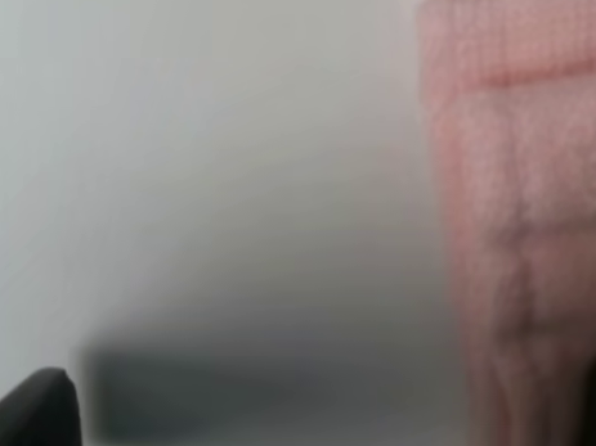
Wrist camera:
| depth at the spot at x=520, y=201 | 11 centimetres |
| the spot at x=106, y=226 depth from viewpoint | 11 centimetres |
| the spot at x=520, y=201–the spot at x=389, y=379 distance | 4 centimetres |
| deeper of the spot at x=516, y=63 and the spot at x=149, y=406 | the spot at x=149, y=406 |
